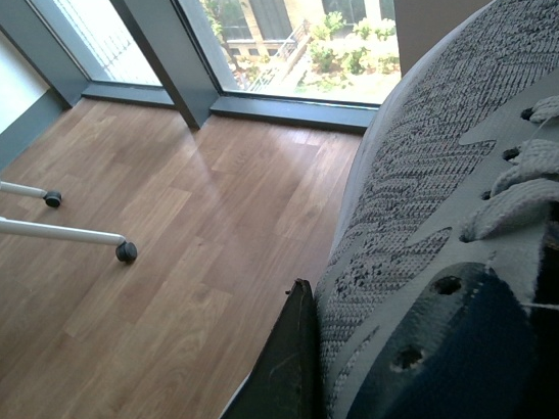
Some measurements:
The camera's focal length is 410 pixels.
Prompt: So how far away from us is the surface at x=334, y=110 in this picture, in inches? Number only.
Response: 49.8

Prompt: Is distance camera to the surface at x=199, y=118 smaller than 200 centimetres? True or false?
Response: True.

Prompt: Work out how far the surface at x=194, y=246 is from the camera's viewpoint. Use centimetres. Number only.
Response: 112.0

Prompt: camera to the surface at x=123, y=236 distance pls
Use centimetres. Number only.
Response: 114.8

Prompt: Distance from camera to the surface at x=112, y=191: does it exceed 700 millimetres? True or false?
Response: True.

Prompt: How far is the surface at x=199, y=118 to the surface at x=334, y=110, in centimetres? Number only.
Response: 49.7

